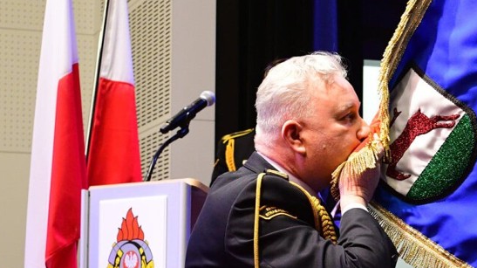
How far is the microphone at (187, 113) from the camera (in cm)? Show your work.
Opposite edges: (163, 134), (213, 93)
Real size across the view ≈ 19.1 cm
Apparent size = √((213 - 163)² + (134 - 93)²) = 65 px
Focal length ≈ 1270 px
Depth = focal length · real size / apparent size = 1270 · 19.1 / 65 = 373.2 cm
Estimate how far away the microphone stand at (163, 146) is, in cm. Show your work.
Opposite edges: (188, 125), (145, 179)
Real size across the view ≈ 20.2 cm
Apparent size = √((188 - 145)² + (179 - 125)²) = 69 px
Depth = focal length · real size / apparent size = 1270 · 20.2 / 69 = 371.8 cm
